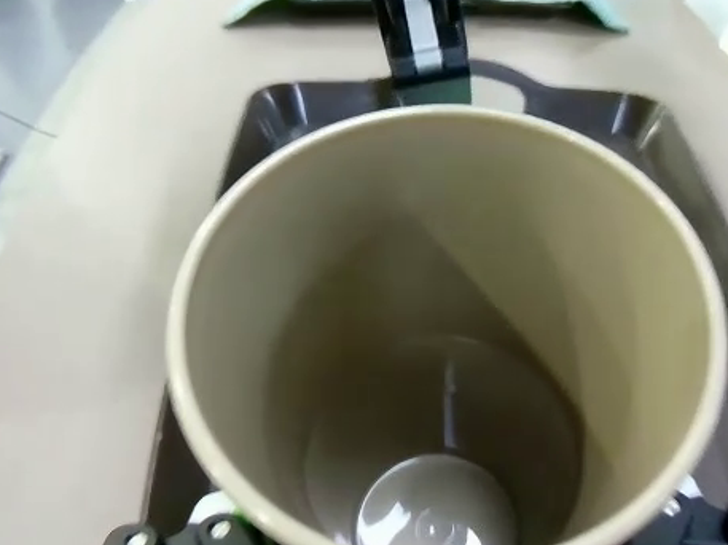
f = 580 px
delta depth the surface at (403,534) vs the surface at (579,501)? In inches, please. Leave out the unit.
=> 1.4
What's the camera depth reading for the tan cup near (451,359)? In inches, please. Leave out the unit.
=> 6.6
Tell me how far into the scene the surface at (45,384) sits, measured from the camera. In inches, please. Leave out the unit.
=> 10.4
